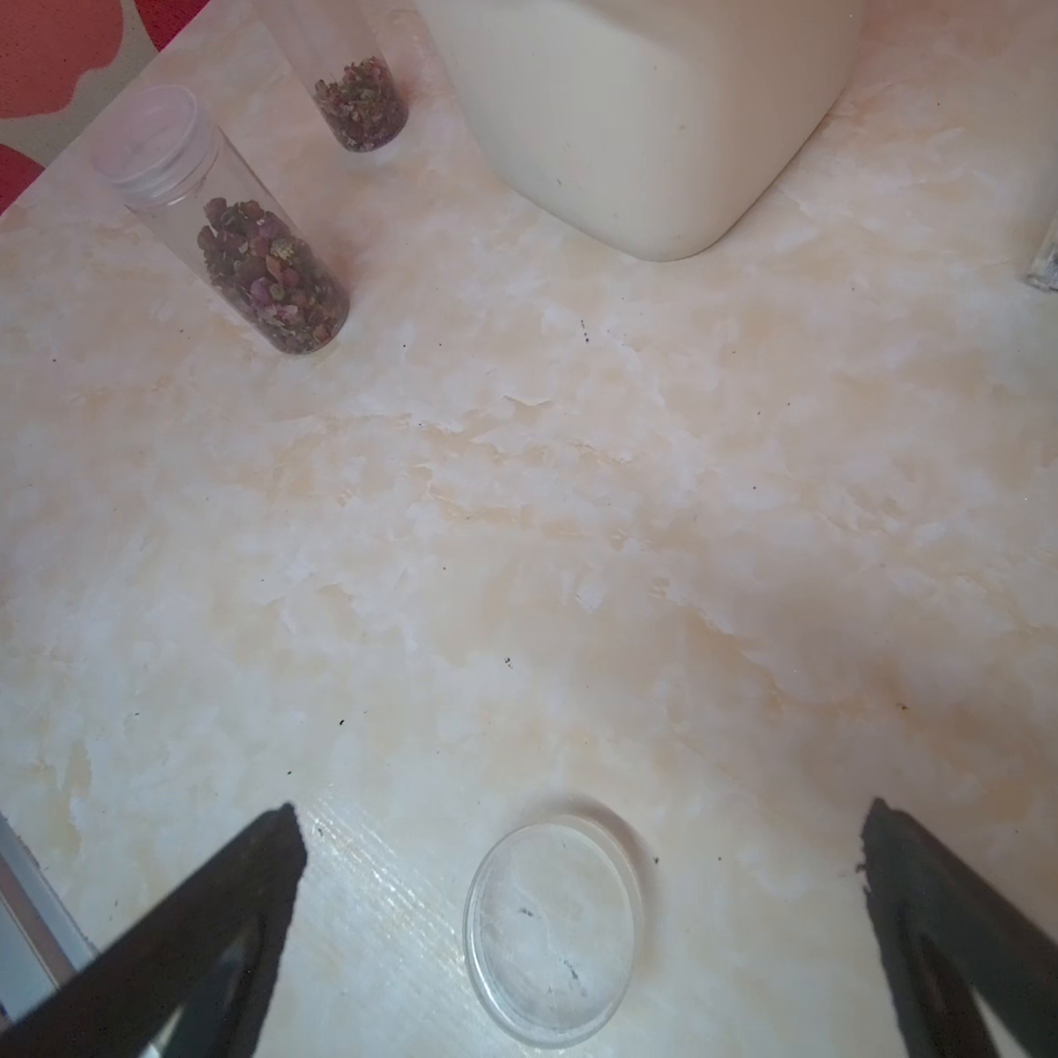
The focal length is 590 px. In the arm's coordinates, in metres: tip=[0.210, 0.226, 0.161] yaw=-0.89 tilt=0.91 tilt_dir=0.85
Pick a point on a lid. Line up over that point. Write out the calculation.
Lid: pixel (555, 932)
Going straight down, the gripper lands at: (663, 820)
Offset right in the image ≈ -0.043 m
Offset up in the image ≈ -0.035 m
Image right, in the arm's axes = (cos(yaw), sin(yaw)) = (cos(-0.89), sin(-0.89)) = (0.629, -0.777)
Image up, in the arm's axes = (-sin(yaw), cos(yaw)) = (0.777, 0.629)
Move = offset right × image right + offset up × image up = -0.043 × (0.629, -0.777) + (-0.035) × (0.777, 0.629) = (-0.054, 0.011) m
Goal = tip + move = (0.210, 0.226) + (-0.054, 0.011) = (0.156, 0.237) m
Length of the move = √((-0.054)² + 0.011²) = 0.055 m
Lined up to begin with (within 0.02 m)? 0.055 ≥ 0.02, so no
